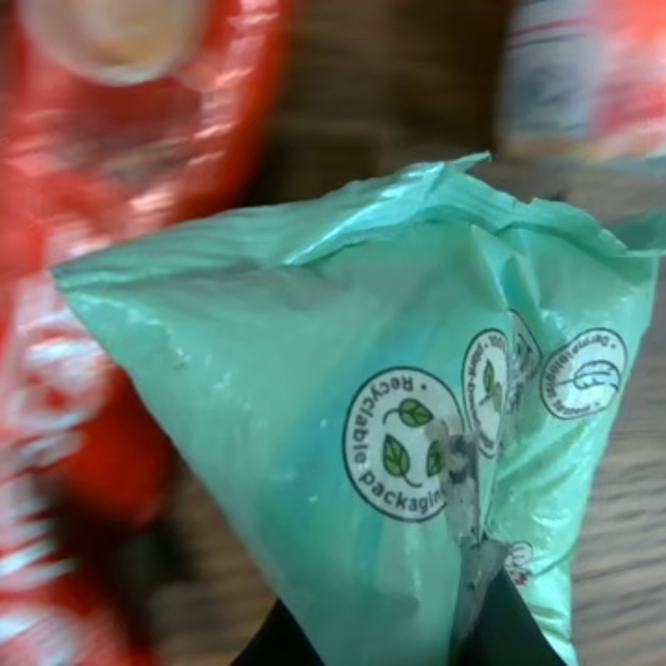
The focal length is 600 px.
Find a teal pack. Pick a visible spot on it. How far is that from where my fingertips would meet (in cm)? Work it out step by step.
Where the fingertips would meet: at (402, 551), depth ≈ 9.5 cm
Teal pack: at (337, 330), depth ≈ 6.8 cm
Forward = object depth - fingertip depth = 6.8 - 9.5 = -2.7 cm
Right of the fingertips ≈ -0.7 cm
Down from the fingertips ≈ -3.5 cm
Straight-line distance = √(forward² + right² + down²) = √((-2.7)² + (-0.7)² + (-3.5)²) = 4.5 cm
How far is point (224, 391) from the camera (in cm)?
6.4
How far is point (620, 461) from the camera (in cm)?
12.5
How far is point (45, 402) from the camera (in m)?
0.079
